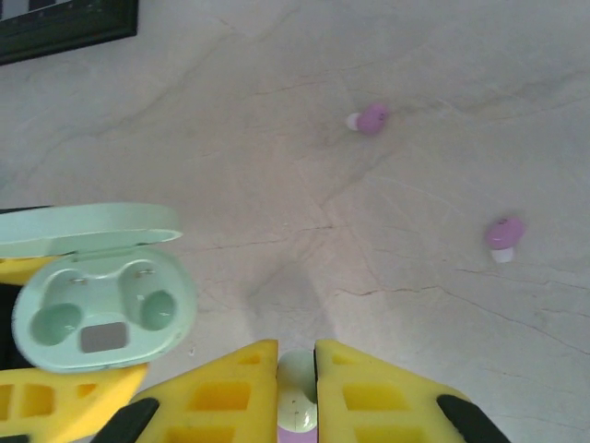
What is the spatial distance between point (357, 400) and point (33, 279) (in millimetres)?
114

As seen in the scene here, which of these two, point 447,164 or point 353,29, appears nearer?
point 447,164

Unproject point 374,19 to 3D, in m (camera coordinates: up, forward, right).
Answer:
(0.147, 0.261, 0.061)

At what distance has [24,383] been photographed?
11.7 cm

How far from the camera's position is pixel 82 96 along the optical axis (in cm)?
37.3

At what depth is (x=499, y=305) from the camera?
0.731 feet

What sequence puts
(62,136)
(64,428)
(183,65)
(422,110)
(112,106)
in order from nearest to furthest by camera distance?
(64,428)
(422,110)
(183,65)
(112,106)
(62,136)

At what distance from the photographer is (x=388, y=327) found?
24.7cm

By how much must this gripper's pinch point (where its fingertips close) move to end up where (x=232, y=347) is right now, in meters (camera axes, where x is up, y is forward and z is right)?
(-0.065, 0.199, -0.048)

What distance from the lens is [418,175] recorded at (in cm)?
24.4

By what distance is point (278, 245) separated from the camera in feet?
0.92

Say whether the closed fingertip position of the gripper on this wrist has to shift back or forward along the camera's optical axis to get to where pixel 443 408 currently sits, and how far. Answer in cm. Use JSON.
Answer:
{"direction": "back", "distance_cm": 3.4}

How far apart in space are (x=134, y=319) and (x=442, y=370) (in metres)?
0.20

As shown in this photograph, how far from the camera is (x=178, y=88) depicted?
0.33 metres

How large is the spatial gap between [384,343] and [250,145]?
0.595 ft

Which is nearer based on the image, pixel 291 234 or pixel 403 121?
pixel 403 121

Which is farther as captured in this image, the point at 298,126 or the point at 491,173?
the point at 298,126

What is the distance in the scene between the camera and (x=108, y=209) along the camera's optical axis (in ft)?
0.32

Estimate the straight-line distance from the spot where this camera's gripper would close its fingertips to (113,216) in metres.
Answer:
0.06

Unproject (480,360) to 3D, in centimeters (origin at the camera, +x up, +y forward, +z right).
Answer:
(-8.6, 22.5, 11.9)

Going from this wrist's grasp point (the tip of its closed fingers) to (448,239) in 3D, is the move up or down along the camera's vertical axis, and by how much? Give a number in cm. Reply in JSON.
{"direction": "up", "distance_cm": 2.4}

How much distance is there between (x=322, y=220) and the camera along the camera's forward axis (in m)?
0.27

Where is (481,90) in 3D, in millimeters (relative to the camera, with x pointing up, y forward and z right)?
(85, 232, 123)

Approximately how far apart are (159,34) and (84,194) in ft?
0.57

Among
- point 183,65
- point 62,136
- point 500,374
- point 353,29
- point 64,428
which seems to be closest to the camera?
point 64,428

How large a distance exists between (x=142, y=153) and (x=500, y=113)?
293mm

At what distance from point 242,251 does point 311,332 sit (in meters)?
0.08
